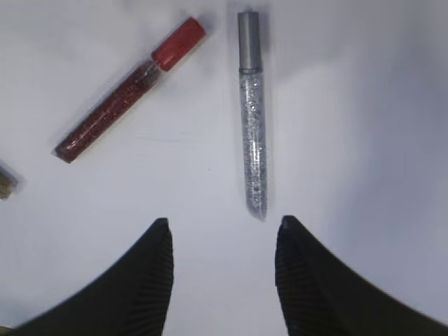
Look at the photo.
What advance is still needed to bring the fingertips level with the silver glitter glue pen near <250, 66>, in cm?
10.2 centimetres
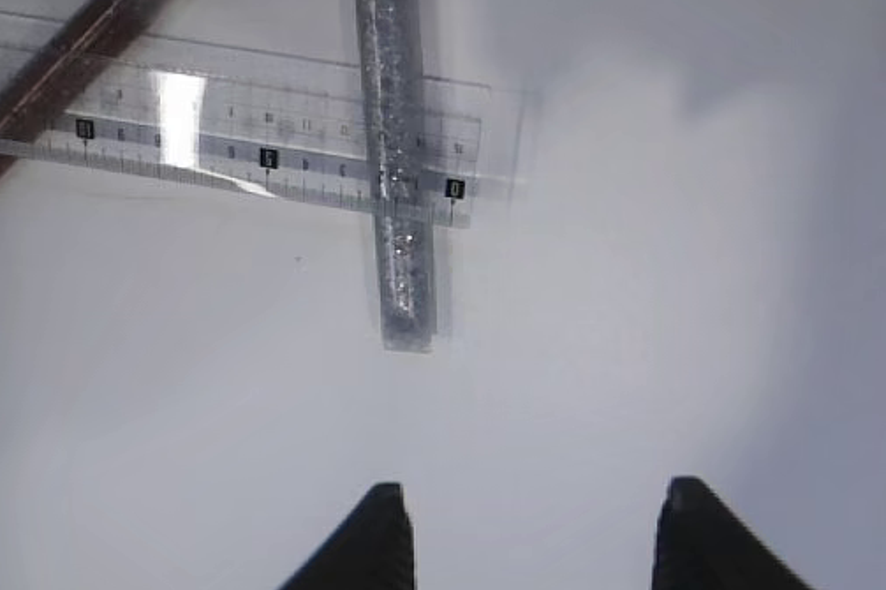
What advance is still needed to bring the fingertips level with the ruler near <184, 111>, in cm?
13.4 centimetres
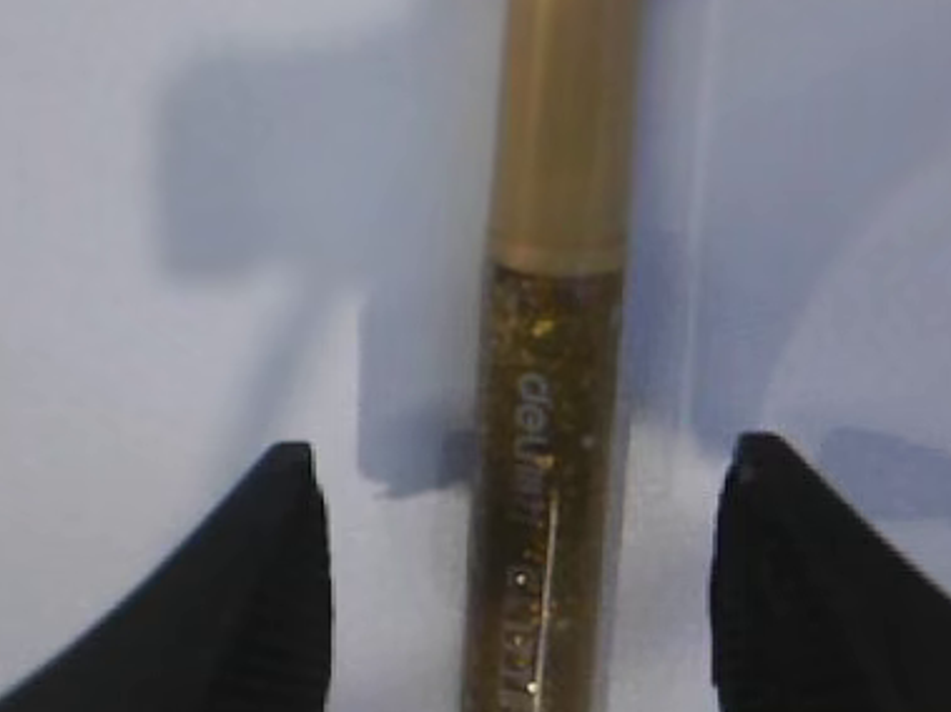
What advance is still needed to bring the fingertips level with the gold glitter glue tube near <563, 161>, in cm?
0.7 centimetres
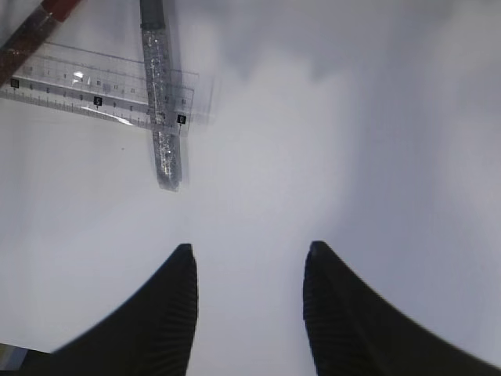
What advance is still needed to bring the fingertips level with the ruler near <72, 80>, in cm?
14.0 centimetres
